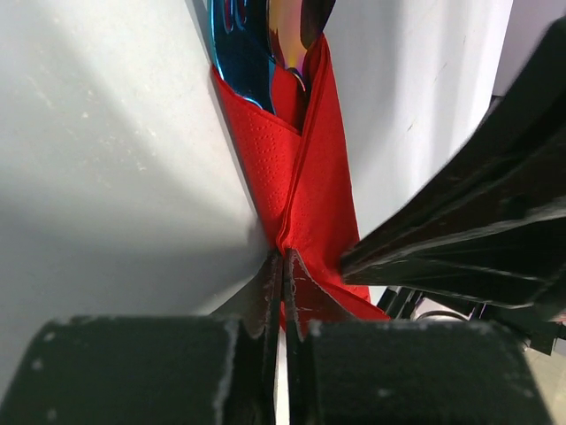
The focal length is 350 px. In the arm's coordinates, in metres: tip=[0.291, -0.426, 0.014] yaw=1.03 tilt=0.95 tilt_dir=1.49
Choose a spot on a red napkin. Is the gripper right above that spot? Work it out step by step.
Red napkin: pixel (292, 152)
Spot straight below the gripper: (272, 252)
Offset right in the image ≈ 0.005 m
Offset up in the image ≈ 0.045 m
Image right, in the arm's axes = (cos(yaw), sin(yaw)) = (cos(1.03), sin(1.03)) = (0.515, 0.857)
Image up, in the arm's axes = (-sin(yaw), cos(yaw)) = (-0.857, 0.515)
Move = offset right × image right + offset up × image up = 0.005 × (0.515, 0.857) + 0.045 × (-0.857, 0.515) = (-0.036, 0.027) m
Target = tip + move = (0.291, -0.426) + (-0.036, 0.027) = (0.255, -0.399) m
Length of the move = √((-0.036)² + 0.027²) = 0.045 m
Lined up (within 0.02 m)? 0.045 ≥ 0.02, so no
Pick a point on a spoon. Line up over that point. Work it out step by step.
Spoon: pixel (295, 21)
Spot straight below the gripper: (272, 252)
Offset right in the image ≈ 0.005 m
Offset up in the image ≈ 0.088 m
Image right, in the arm's axes = (cos(yaw), sin(yaw)) = (cos(1.03), sin(1.03)) = (0.515, 0.857)
Image up, in the arm's axes = (-sin(yaw), cos(yaw)) = (-0.857, 0.515)
Move = offset right × image right + offset up × image up = 0.005 × (0.515, 0.857) + 0.088 × (-0.857, 0.515) = (-0.073, 0.050) m
Target = tip + move = (0.291, -0.426) + (-0.073, 0.050) = (0.218, -0.376) m
Length of the move = √((-0.073)² + 0.050²) = 0.088 m
Lined up to begin with (within 0.02 m)? 0.088 ≥ 0.02, so no
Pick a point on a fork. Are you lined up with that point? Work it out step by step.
Fork: pixel (242, 59)
Spot straight below the gripper: (272, 252)
Offset right in the image ≈ -0.017 m
Offset up in the image ≈ 0.079 m
Image right, in the arm's axes = (cos(yaw), sin(yaw)) = (cos(1.03), sin(1.03)) = (0.515, 0.857)
Image up, in the arm's axes = (-sin(yaw), cos(yaw)) = (-0.857, 0.515)
Move = offset right × image right + offset up × image up = -0.017 × (0.515, 0.857) + 0.079 × (-0.857, 0.515) = (-0.076, 0.026) m
Target = tip + move = (0.291, -0.426) + (-0.076, 0.026) = (0.215, -0.400) m
Length of the move = √((-0.076)² + 0.026²) = 0.080 m
Lined up (within 0.02 m)? 0.080 ≥ 0.02, so no
